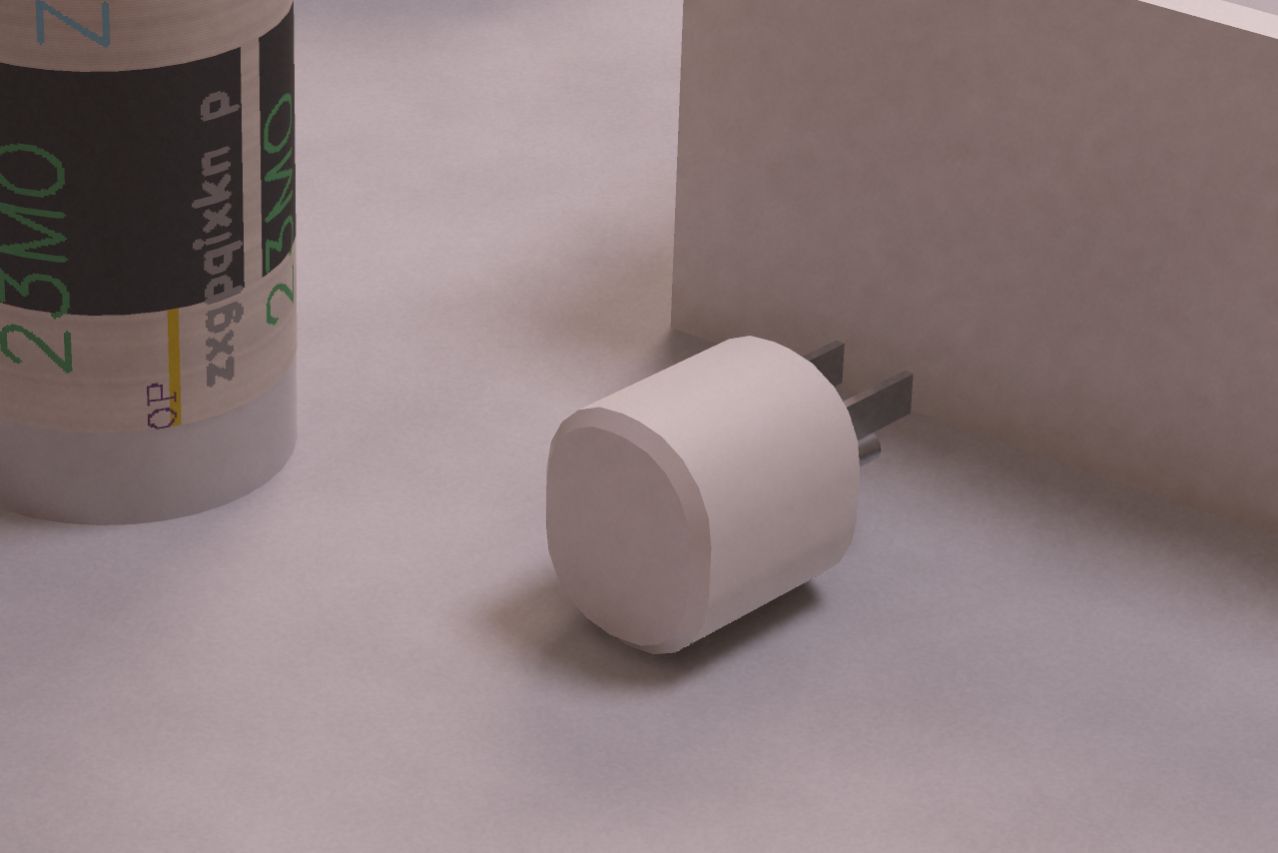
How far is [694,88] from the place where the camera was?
617mm

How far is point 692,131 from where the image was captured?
24.42 inches

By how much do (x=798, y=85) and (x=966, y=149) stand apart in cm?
2.9

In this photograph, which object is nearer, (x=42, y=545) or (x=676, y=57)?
(x=42, y=545)

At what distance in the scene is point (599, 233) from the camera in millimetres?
667

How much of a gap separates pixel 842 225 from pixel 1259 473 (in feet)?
0.243

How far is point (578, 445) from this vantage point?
0.544 metres

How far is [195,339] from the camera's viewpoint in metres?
0.569

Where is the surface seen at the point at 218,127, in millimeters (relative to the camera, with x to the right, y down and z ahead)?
(-57, -41, 556)

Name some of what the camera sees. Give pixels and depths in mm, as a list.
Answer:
- plug (711,487): 535 mm

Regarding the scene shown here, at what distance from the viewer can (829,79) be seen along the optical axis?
601 mm

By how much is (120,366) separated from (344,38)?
18.0cm

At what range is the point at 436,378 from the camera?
621 millimetres

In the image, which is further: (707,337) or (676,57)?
(676,57)

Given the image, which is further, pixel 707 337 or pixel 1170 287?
pixel 707 337

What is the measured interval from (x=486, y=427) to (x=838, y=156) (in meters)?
0.066

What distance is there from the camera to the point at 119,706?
0.537 metres

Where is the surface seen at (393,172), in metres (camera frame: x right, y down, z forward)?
(-0.041, -0.043, 0.685)
